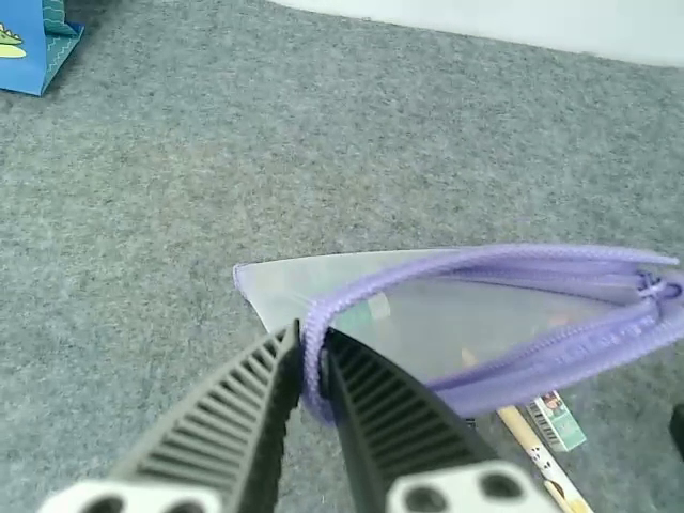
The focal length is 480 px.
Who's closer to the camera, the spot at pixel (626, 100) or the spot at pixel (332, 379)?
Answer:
Looks like the spot at pixel (332, 379).
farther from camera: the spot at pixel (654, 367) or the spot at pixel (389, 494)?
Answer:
It's the spot at pixel (654, 367).
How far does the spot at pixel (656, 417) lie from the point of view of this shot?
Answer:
The spot at pixel (656, 417) sits about 12.3 in away.
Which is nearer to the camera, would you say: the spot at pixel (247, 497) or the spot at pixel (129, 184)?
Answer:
The spot at pixel (247, 497).
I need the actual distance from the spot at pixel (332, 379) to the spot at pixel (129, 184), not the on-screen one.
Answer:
Just about 11.2 in.
